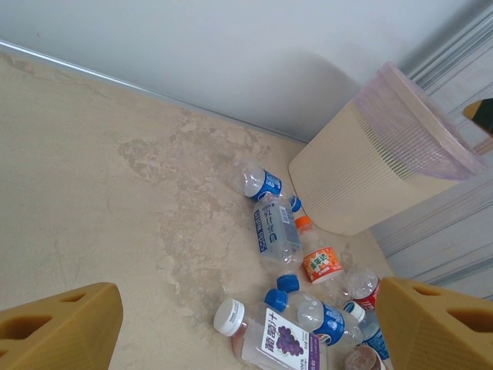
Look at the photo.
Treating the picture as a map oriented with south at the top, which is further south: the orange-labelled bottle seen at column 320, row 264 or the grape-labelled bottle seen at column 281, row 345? the orange-labelled bottle
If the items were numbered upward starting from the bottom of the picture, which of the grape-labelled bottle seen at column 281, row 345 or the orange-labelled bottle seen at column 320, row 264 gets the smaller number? the grape-labelled bottle
